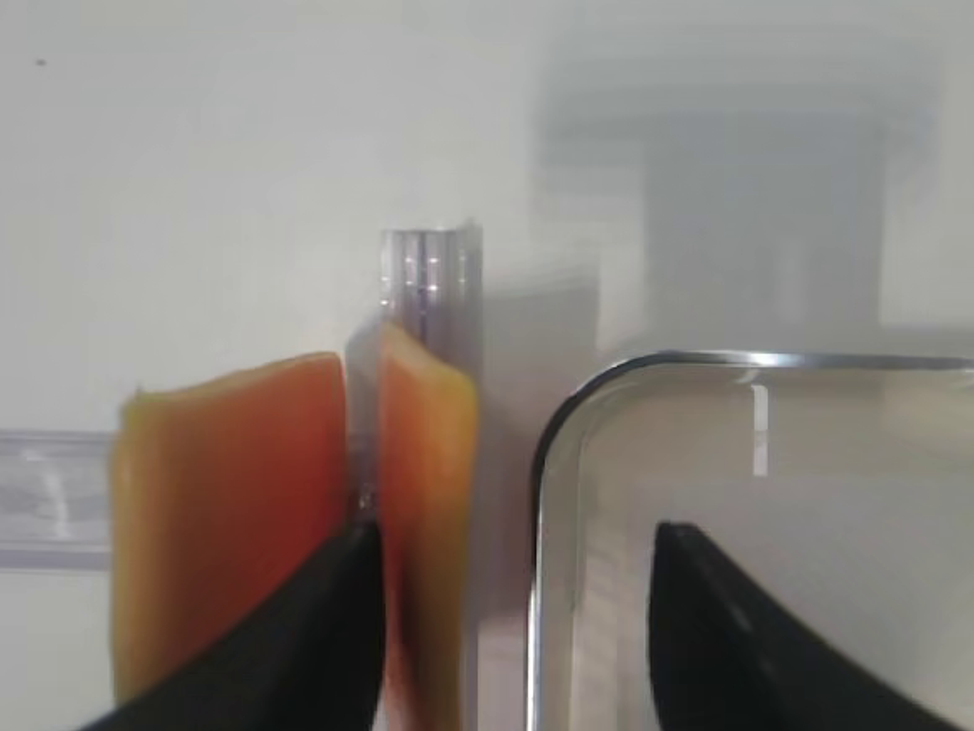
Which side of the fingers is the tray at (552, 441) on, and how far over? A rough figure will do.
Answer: Right: 1 cm
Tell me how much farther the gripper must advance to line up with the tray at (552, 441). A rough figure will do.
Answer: 7 cm
